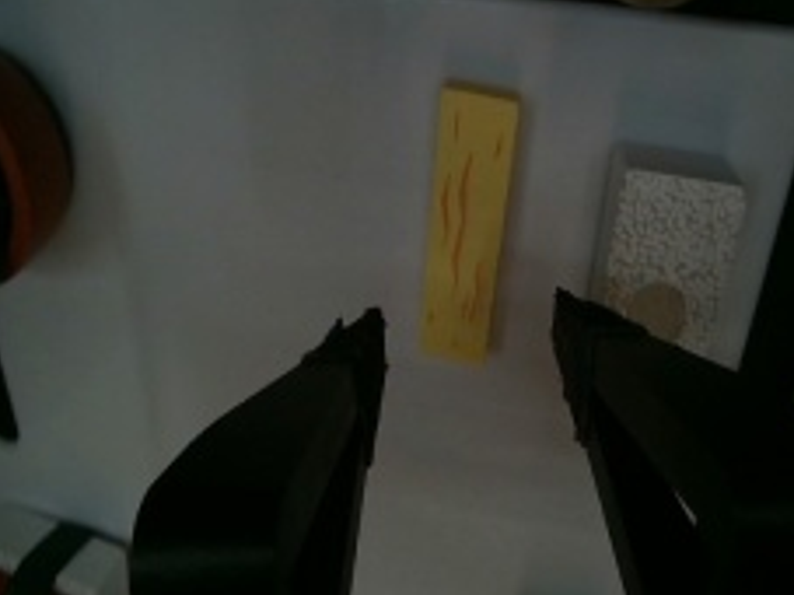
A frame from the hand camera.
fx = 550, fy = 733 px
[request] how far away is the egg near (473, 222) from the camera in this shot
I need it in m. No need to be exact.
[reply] It's about 0.19 metres away.
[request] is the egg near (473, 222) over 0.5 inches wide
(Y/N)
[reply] Y
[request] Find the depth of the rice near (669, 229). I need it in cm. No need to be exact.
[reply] 17 centimetres from the camera.
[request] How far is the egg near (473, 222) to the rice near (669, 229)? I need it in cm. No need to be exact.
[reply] Approximately 6 centimetres.
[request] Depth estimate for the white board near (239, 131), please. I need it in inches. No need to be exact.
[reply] It's about 8 inches away.
